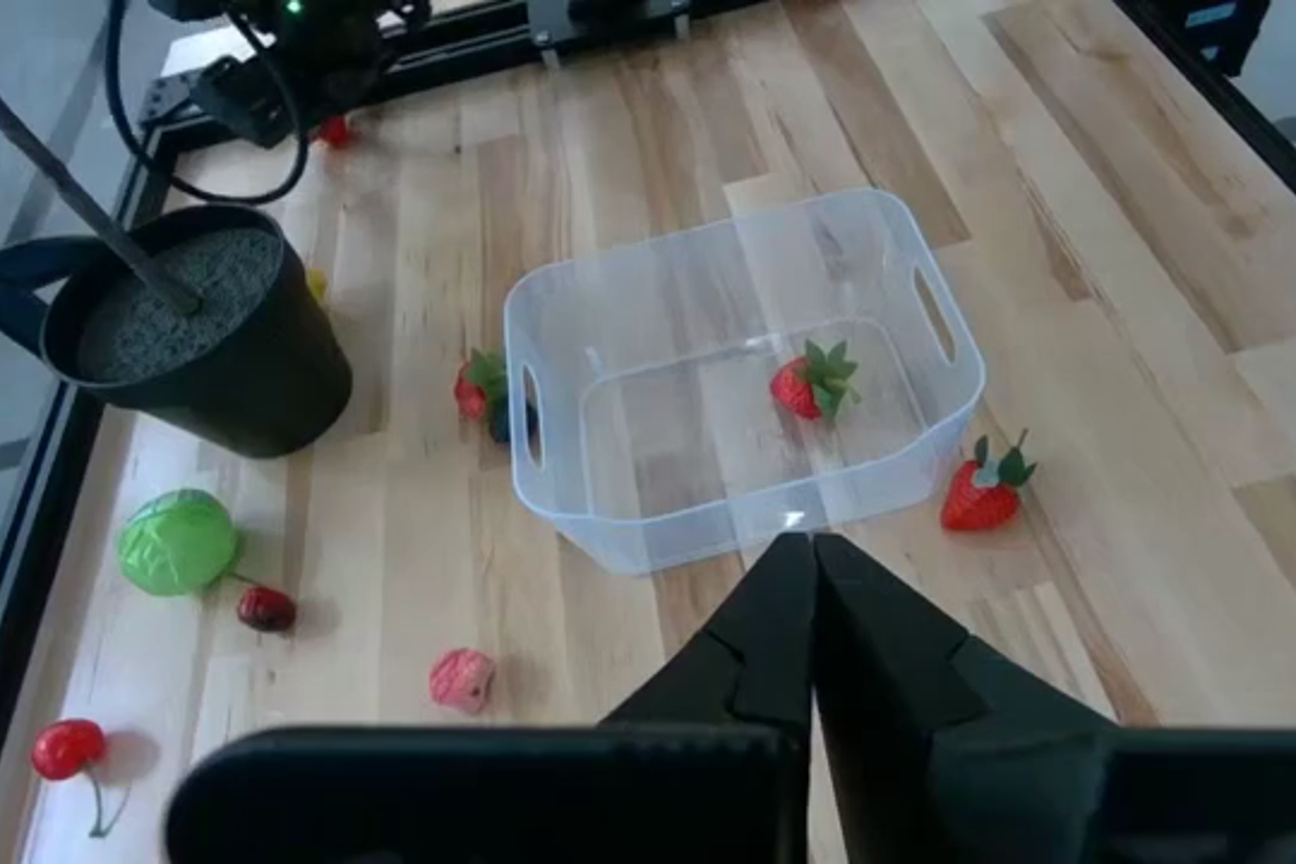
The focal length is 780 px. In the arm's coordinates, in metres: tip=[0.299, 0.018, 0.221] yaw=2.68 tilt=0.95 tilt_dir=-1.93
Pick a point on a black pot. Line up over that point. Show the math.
Black pot: pixel (258, 394)
Spot straight below the gripper: (869, 820)
Offset right in the image ≈ -0.284 m
Offset up in the image ≈ 0.191 m
Image right, in the arm's axes = (cos(yaw), sin(yaw)) = (cos(2.68), sin(2.68)) = (-0.895, 0.445)
Image up, in the arm's axes = (-sin(yaw), cos(yaw)) = (-0.445, -0.895)
Move = offset right × image right + offset up × image up = -0.284 × (-0.895, 0.445) + 0.191 × (-0.445, -0.895) = (0.169, -0.297) m
Target = tip + move = (0.299, 0.018) + (0.169, -0.297) = (0.468, -0.279) m
Length of the move = √(0.169² + (-0.297)²) = 0.342 m
Lined up before moving (within 0.02 m)? 0.342 ≥ 0.02, so no
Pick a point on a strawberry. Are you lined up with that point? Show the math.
Strawberry: pixel (982, 488)
Spot straight below the gripper: (869, 820)
Offset right in the image ≈ 0.063 m
Offset up in the image ≈ 0.132 m
Image right, in the arm's axes = (cos(yaw), sin(yaw)) = (cos(2.68), sin(2.68)) = (-0.895, 0.445)
Image up, in the arm's axes = (-sin(yaw), cos(yaw)) = (-0.445, -0.895)
Move = offset right × image right + offset up × image up = 0.063 × (-0.895, 0.445) + 0.132 × (-0.445, -0.895) = (-0.115, -0.090) m
Target = tip + move = (0.299, 0.018) + (-0.115, -0.090) = (0.184, -0.072) m
Length of the move = √((-0.115)² + (-0.090)²) = 0.146 m
Lined up (within 0.02 m)? 0.146 ≥ 0.02, so no
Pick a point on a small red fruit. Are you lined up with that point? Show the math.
Small red fruit: pixel (270, 613)
Spot straight below the gripper: (869, 820)
Offset right in the image ≈ -0.271 m
Offset up in the image ≈ 0.092 m
Image right, in the arm's axes = (cos(yaw), sin(yaw)) = (cos(2.68), sin(2.68)) = (-0.895, 0.445)
Image up, in the arm's axes = (-sin(yaw), cos(yaw)) = (-0.445, -0.895)
Move = offset right × image right + offset up × image up = -0.271 × (-0.895, 0.445) + 0.092 × (-0.445, -0.895) = (0.202, -0.203) m
Target = tip + move = (0.299, 0.018) + (0.202, -0.203) = (0.501, -0.185) m
Length of the move = √(0.202² + (-0.203)²) = 0.286 m
Lined up (within 0.02 m)? 0.286 ≥ 0.02, so no
